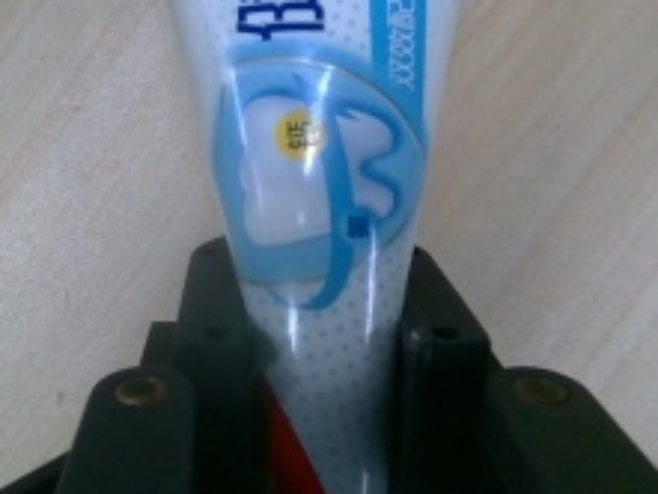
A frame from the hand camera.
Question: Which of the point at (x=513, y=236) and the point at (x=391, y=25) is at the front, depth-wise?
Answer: The point at (x=391, y=25).

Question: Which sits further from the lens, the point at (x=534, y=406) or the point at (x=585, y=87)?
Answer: The point at (x=585, y=87).

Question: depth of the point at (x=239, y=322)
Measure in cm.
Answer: 8.0 cm.

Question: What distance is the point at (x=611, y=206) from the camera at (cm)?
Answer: 13.2 cm.

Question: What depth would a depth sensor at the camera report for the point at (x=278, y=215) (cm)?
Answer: 7.9 cm.

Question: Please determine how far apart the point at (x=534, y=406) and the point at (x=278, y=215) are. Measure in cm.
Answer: 3.6 cm.

